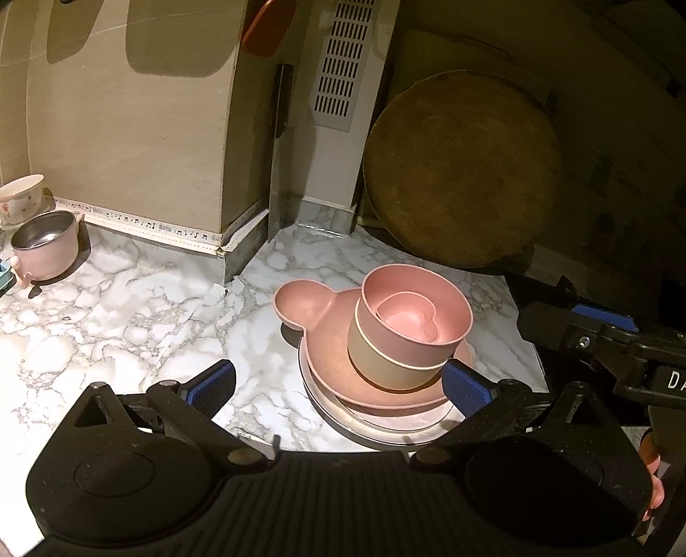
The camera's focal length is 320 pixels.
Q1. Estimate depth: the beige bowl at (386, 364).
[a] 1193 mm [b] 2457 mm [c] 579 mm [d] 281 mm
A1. d

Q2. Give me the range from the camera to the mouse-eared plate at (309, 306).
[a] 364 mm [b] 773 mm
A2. a

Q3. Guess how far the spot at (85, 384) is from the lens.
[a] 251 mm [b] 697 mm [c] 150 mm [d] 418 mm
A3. a

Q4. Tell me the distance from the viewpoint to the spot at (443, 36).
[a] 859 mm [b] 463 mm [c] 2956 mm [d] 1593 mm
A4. b

